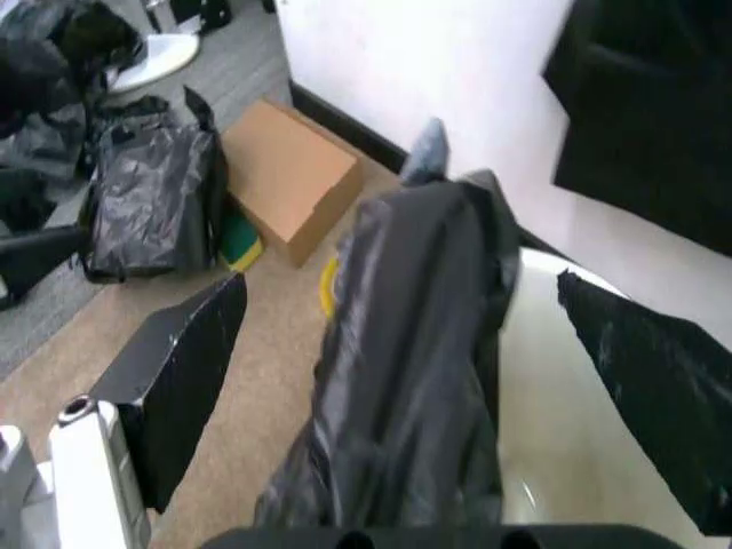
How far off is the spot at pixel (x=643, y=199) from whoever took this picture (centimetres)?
~36 centimetres

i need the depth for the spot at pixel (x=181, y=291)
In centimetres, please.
~70 centimetres

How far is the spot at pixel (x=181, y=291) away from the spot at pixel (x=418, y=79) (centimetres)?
~51 centimetres

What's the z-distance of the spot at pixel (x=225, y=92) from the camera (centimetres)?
~96 centimetres

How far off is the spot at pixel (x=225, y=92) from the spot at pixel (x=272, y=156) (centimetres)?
~33 centimetres

